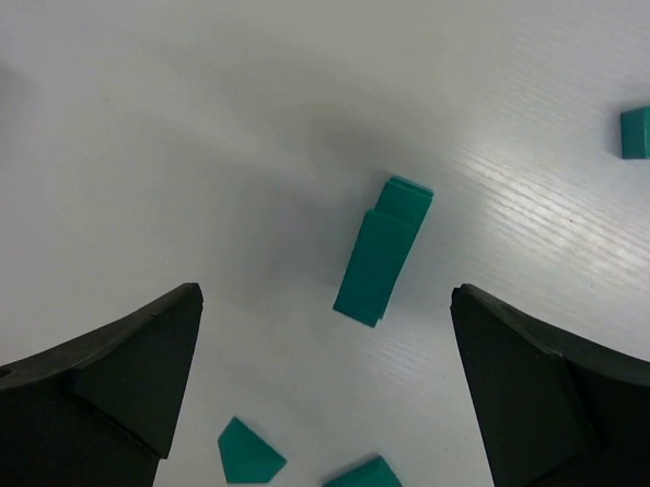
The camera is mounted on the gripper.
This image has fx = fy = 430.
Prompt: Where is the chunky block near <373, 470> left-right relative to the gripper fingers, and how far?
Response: About 0.028 m right, I think.

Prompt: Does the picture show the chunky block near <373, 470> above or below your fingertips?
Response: The chunky block near <373, 470> appears below the fingertips in the picture.

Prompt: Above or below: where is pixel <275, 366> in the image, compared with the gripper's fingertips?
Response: In the image, pixel <275, 366> is below the gripper's fingertips.

